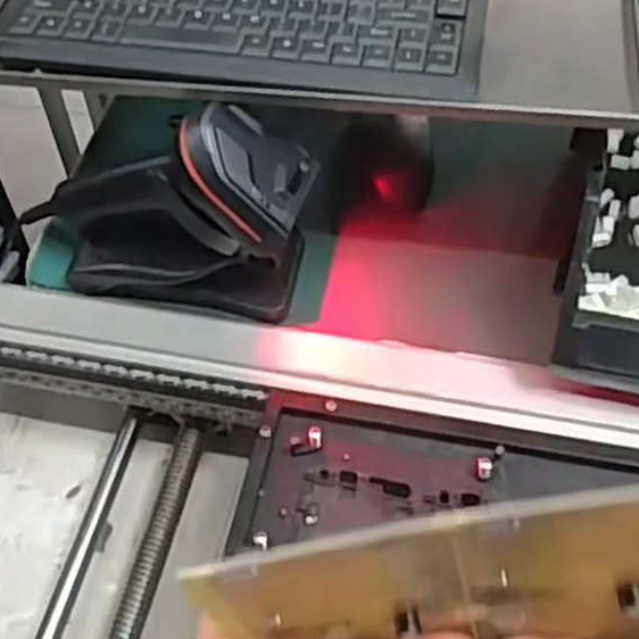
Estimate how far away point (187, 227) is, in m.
0.515
